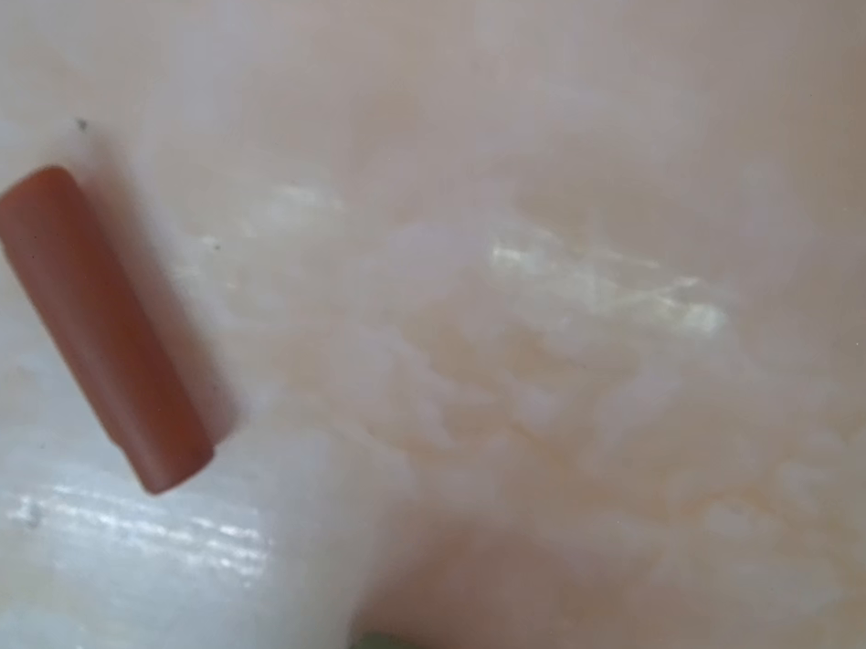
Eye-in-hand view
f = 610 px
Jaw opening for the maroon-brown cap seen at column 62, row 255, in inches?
0.5 inches

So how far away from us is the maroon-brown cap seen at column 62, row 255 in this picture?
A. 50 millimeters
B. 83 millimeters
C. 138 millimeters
B

